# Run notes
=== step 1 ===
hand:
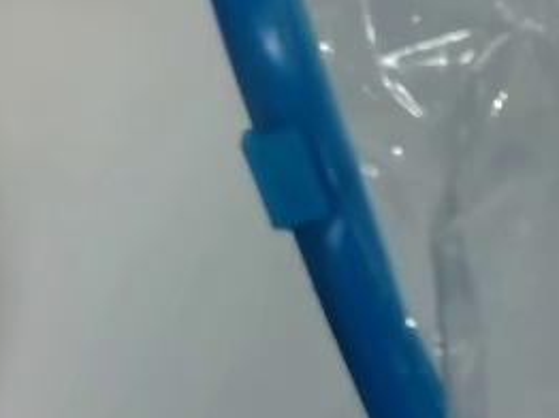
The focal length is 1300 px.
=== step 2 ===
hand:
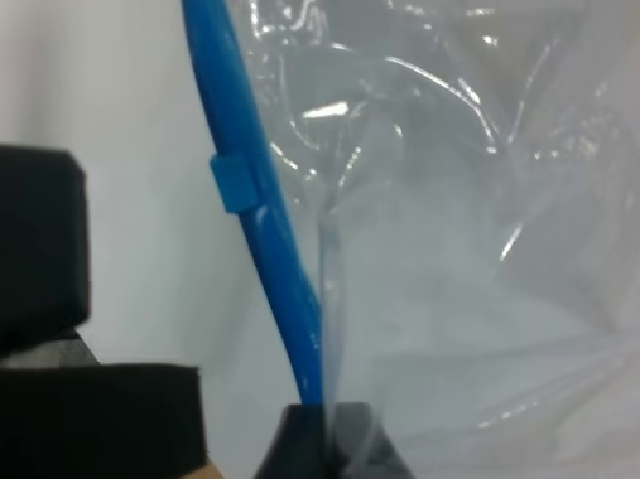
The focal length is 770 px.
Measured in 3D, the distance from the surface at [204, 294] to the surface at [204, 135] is 7.6 cm.
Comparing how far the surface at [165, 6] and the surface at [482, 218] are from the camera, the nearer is the surface at [482, 218].
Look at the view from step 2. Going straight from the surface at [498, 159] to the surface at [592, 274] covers 5.1 cm.
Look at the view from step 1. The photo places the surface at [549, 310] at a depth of 27.2 cm.
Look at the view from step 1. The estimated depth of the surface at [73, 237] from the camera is 42.7 cm.
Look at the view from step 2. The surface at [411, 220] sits 28.9 cm from the camera.
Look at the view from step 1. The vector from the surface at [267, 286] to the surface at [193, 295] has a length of 3.3 cm.
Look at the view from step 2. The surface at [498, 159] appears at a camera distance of 26.6 cm.
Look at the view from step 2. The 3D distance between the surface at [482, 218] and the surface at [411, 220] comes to 3.0 cm.
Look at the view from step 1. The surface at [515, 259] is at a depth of 27.9 cm.
